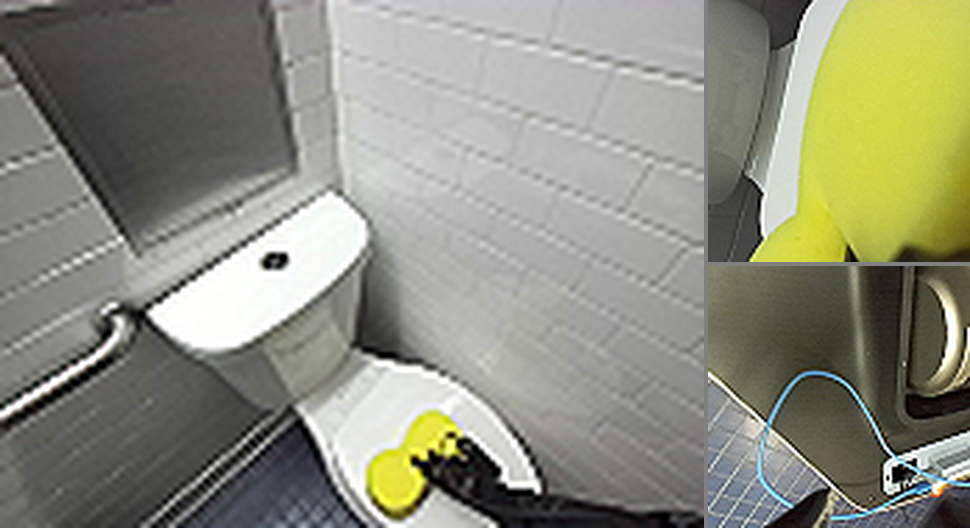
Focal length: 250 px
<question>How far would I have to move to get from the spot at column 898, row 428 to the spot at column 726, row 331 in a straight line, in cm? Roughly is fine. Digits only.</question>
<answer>21</answer>
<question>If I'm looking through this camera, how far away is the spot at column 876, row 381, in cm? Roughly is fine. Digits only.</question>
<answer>27</answer>
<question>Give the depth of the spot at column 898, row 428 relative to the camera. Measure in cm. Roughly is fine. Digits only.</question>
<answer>30</answer>
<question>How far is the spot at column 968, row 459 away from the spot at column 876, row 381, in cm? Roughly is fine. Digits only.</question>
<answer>19</answer>
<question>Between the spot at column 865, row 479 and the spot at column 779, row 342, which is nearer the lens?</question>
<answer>spot at column 779, row 342</answer>
